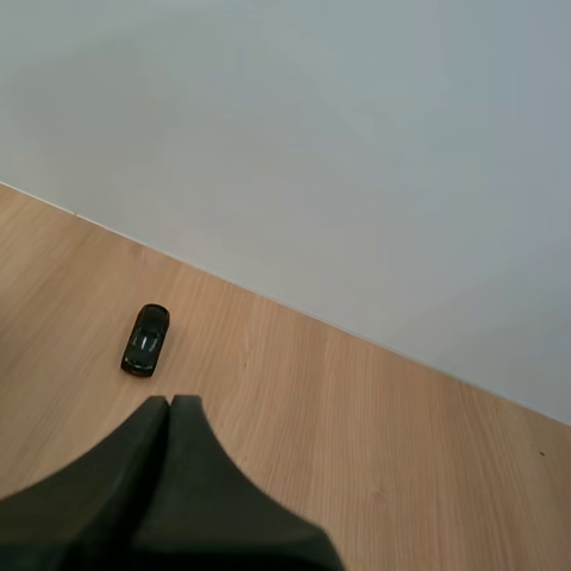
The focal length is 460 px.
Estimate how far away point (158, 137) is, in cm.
39.8
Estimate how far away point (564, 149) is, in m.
0.33
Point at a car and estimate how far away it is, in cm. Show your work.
Pixel: (152, 324)
Edge pixels: (131, 334), (162, 345)
Size in pixels = sqrt((162 - 131)**2 + (345 - 334)**2) = 33 px
True size ~ 2.7 cm
Depth = focal length * true size / size in pixels = 460 * 2.7 / 33 = 37.6 cm
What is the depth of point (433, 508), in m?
0.37
